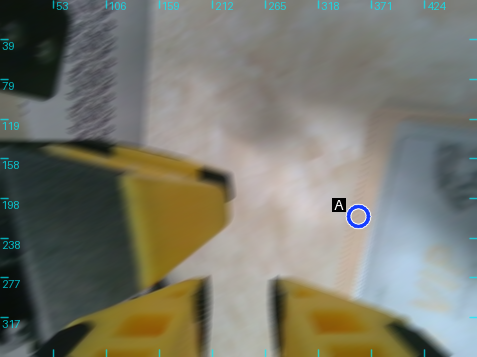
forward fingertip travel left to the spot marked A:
0.055 m
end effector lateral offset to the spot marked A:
right 0.059 m
